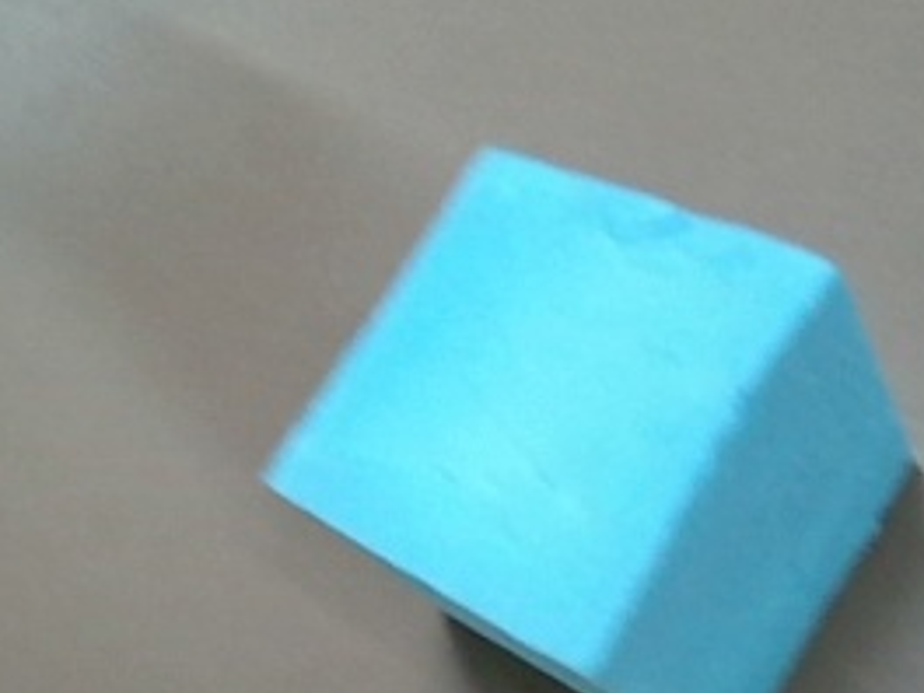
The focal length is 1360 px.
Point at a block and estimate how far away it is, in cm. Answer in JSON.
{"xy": [593, 446], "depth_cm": 17.4}
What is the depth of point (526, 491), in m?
0.175
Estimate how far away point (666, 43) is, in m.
0.282
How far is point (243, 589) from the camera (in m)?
0.268
